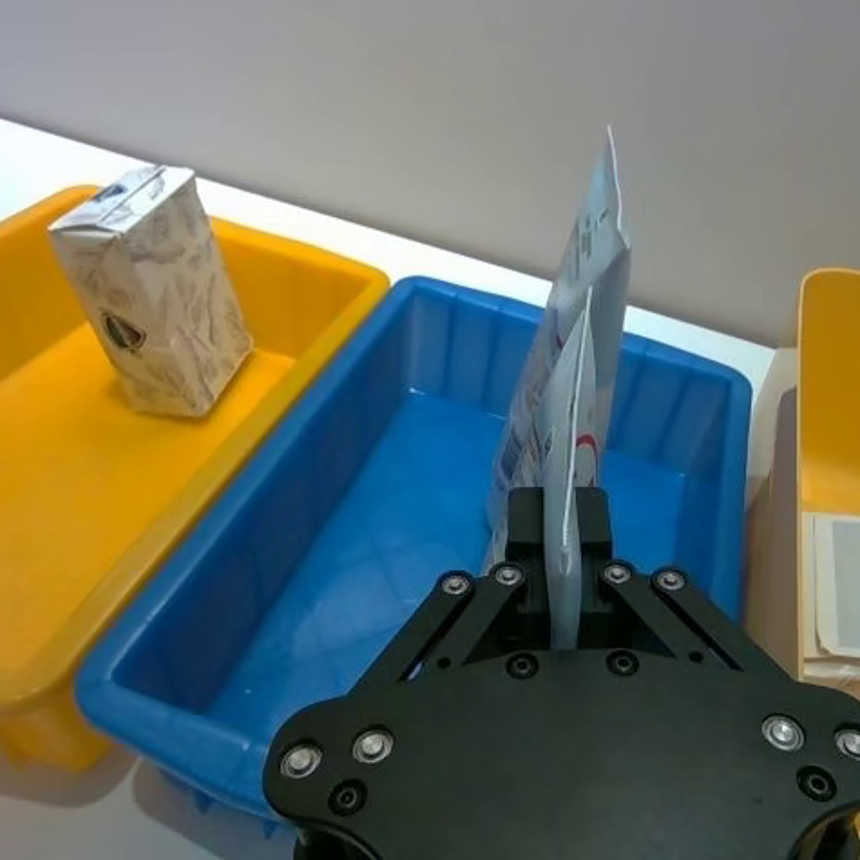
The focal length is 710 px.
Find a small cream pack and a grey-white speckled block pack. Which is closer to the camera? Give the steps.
Small cream pack: pixel (851, 591), depth ≈ 21.1 cm
Grey-white speckled block pack: pixel (152, 290), depth ≈ 29.2 cm
Compare the depths: 21.1 < 29.2
Closer: small cream pack
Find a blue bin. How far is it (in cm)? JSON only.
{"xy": [370, 536], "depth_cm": 31.5}
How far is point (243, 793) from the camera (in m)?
0.17
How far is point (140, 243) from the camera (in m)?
0.28
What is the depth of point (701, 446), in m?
0.36
